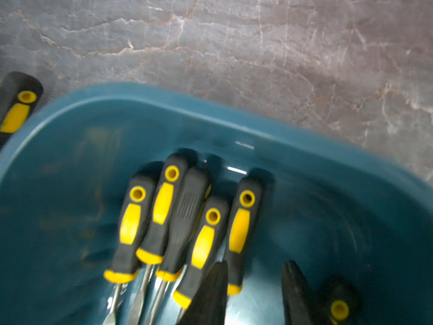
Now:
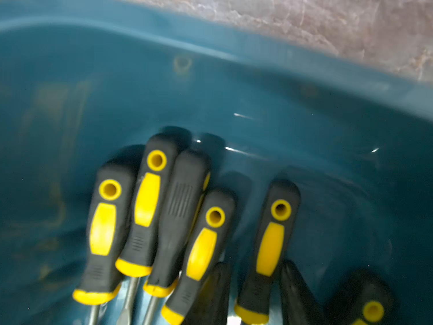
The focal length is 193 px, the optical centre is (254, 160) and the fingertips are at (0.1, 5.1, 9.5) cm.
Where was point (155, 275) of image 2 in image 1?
[165, 263]
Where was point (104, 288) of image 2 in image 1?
[127, 270]
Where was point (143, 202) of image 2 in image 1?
[160, 205]
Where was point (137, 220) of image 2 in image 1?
[154, 218]
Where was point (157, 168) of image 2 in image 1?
[171, 179]
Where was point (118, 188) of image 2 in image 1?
[143, 193]
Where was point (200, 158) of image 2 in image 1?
[203, 174]
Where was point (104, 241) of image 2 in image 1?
[130, 233]
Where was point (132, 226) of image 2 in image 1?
[150, 223]
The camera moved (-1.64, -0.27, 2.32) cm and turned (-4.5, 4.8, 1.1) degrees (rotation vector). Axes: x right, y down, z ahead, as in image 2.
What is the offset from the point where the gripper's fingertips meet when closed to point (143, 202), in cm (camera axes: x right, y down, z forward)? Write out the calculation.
In image 1: (160, 205)
Lens distortion: small
With the camera's turn undone = (160, 205) rotated by (4.5, -4.8, -1.1) degrees = (142, 193)
Disparity in y = 193 - 202 = -9 px, too small to triangulate
Depth by eye ≈ 8.5 cm
Right of the camera = (x - centre x) × depth / focal length = (143 - 254) × 8.5 / 193 = -4.9 cm
Down from the camera = (y - centre y) × depth / focal length = (202 - 160) × 8.5 / 193 = 1.8 cm
From the fingertips = (right, down, depth) - fingertips = (-4.9, 1.8, 8.5) - (0.1, 5.1, 9.5) = (-5.0, -3.3, -1.0) cm
Is that point where the fingertips would close? no
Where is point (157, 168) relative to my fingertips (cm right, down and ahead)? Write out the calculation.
In image 1: (171, 179)
Lens distortion: small
With the camera's turn undone = (171, 179) rotated by (4.5, -4.8, -1.1) degrees = (152, 166)
Disparity in x = 152 - 157 = -5 px, too small to triangulate
Depth by eye ≈ 8.4 cm
Right of the camera = (x - centre x) × depth / focal length = (157 - 254) × 8.4 / 193 = -4.2 cm
Down from the camera = (y - centre y) × depth / focal length = (168 - 160) × 8.4 / 193 = 0.3 cm
From the fingertips = (right, down, depth) - fingertips = (-4.2, 0.3, 8.4) - (0.1, 5.1, 9.5) = (-4.3, -4.8, -1.1) cm
Is that point where the fingertips would close? no
